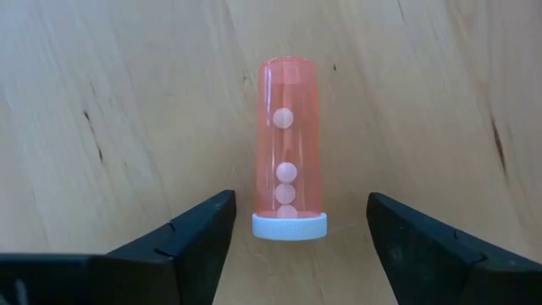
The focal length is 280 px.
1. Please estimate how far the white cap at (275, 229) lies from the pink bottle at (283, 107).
1.8 inches
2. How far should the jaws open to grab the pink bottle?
0.9 inches
